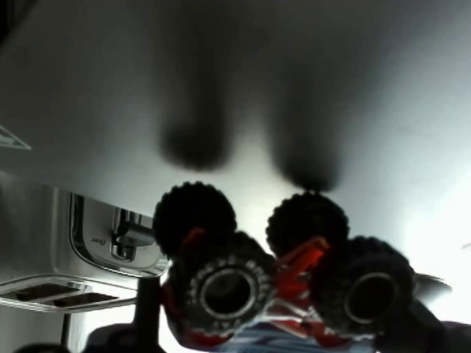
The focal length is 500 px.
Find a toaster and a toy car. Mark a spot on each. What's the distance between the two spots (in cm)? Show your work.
Toaster: pixel (62, 248), depth ≈ 44.1 cm
Toy car: pixel (291, 305), depth ≈ 15.2 cm
Offset across the image ≈ 13.4 cm
Depth offset = 44.1 − 15.2 = 28.9 cm
Distance = √(offset across the image² + depth offset²) = √(13.4² + 28.9²) = 31.9 cm
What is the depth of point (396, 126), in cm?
13.5
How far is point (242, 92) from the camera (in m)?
0.12
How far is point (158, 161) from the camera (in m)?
0.17
